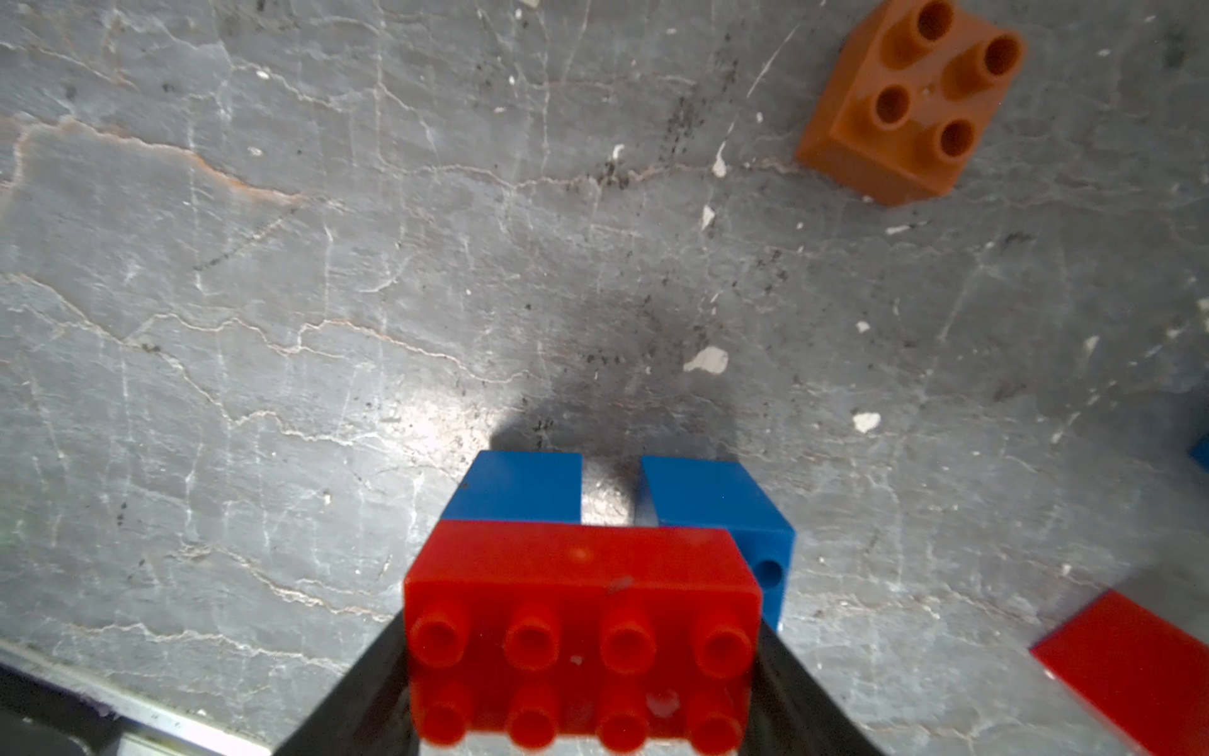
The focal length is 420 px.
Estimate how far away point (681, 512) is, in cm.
10.5
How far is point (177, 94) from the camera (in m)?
0.12
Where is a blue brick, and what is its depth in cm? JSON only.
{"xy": [690, 492], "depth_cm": 11.5}
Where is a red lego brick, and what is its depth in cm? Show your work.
Position in the image: (577, 628)
Edges: (407, 631), (755, 643)
Size in the image = sqrt((755 - 407)**2 + (643 - 631)**2) = 348 px
True size ~ 6.0 cm
Depth = focal length * true size / size in the image = 420 * 6.0 / 348 = 7.2 cm
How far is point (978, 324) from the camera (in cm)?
12.3
